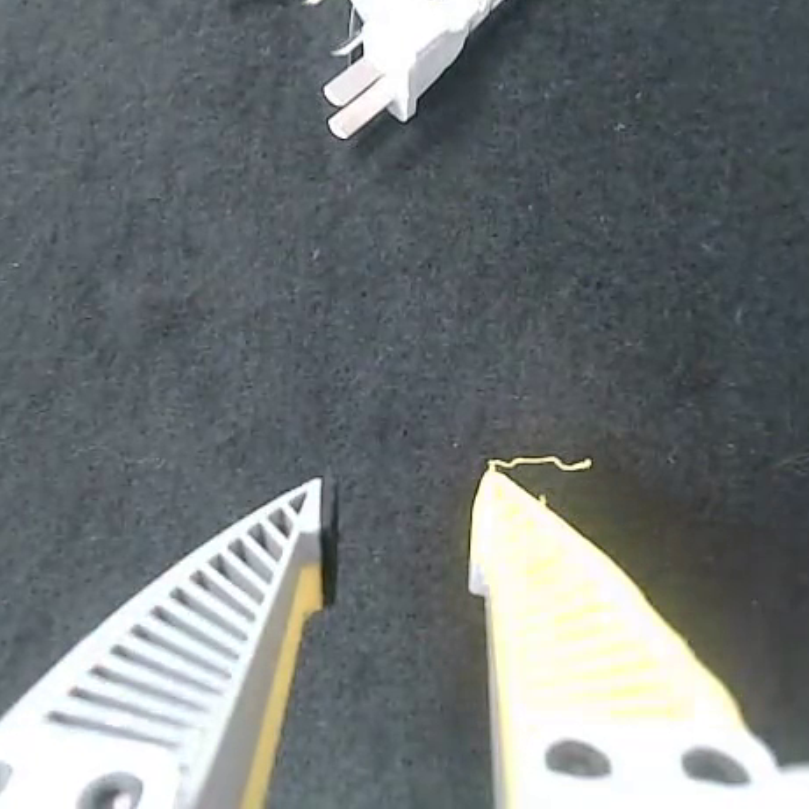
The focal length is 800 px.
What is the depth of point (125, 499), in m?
0.17
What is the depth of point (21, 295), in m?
0.19
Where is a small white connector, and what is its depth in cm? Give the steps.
Position in the image: (411, 41)
Endpoints: (375, 15), (444, 69)
Size in the image = √((444 - 375)² + (69 - 15)²) = 88 px
Physical size ≈ 2.0 cm
Depth = focal length · physical size / size in the image = 800 · 2.0 / 88 = 18.2 cm
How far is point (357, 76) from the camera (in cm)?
18.1
